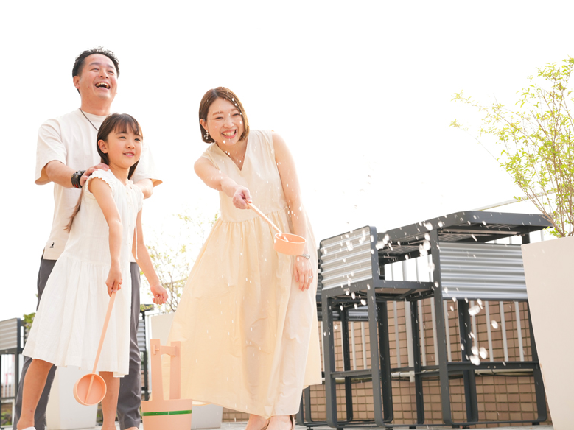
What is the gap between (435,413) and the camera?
4.56 metres

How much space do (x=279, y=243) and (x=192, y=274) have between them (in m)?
0.51

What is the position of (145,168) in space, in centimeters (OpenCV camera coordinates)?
(-61, -20, 273)

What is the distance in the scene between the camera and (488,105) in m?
3.25

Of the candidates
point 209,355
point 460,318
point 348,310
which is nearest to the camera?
point 209,355

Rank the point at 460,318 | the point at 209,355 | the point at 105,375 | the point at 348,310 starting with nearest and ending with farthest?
1. the point at 105,375
2. the point at 209,355
3. the point at 460,318
4. the point at 348,310

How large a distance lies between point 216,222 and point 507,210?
2562 mm

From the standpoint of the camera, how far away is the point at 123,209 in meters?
2.31

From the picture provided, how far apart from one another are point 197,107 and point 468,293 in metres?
1.78

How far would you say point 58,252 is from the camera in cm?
244

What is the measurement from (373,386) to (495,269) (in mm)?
941

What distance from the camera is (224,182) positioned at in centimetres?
256

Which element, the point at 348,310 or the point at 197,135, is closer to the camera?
the point at 197,135

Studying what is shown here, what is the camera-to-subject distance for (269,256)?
2.65 m

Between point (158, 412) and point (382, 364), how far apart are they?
207 cm

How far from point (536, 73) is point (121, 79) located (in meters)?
1.85

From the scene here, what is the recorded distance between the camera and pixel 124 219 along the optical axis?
91.1 inches

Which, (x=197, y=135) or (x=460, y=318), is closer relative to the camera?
(x=197, y=135)

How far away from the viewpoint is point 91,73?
8.74ft

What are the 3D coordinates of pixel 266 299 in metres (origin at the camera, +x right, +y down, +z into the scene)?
(-0.09, 0.35, 2.64)

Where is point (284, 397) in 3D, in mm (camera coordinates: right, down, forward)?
(-9, 691, 2439)

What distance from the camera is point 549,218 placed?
2.77 meters

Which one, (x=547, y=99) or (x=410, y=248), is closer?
(x=547, y=99)
